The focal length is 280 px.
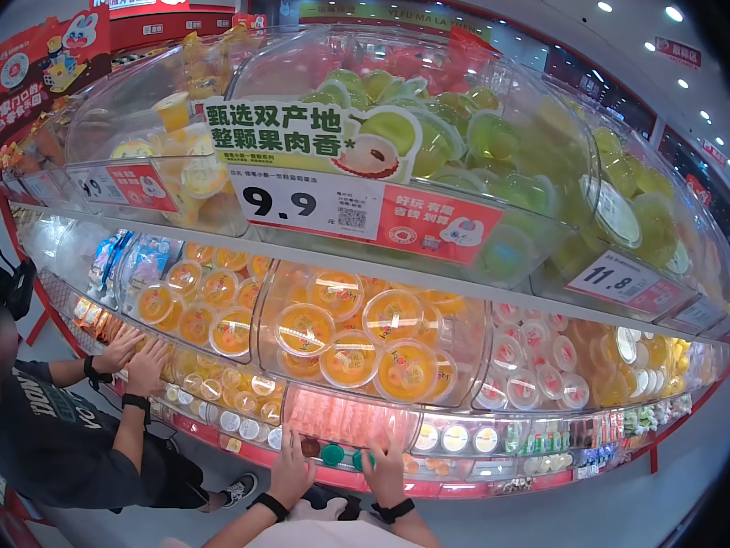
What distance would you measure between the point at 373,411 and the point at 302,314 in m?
0.293

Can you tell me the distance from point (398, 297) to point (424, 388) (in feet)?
0.384

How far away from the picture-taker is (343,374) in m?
0.306

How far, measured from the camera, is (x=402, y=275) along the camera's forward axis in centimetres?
23.7

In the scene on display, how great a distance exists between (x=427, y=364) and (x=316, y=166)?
0.808ft

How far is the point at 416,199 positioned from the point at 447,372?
0.244 metres

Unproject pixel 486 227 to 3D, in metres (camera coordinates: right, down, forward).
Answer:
(0.076, -0.028, 0.161)

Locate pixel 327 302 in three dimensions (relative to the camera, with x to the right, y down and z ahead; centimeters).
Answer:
(-4.8, 3.7, 36.2)

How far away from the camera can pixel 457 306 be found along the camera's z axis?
0.362 metres

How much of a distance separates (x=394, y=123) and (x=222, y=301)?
38.2 centimetres

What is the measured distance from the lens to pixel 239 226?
23.6 centimetres

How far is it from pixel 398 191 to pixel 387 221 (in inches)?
1.05

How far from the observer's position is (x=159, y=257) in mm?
420

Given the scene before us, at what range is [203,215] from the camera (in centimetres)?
21.9

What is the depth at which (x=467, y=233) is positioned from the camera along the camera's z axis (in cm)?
17.0

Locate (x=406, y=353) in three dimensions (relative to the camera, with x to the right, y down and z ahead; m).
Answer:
(0.047, 0.090, 0.306)

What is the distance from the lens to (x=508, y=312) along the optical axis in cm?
42.7

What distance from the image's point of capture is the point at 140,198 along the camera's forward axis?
190 mm
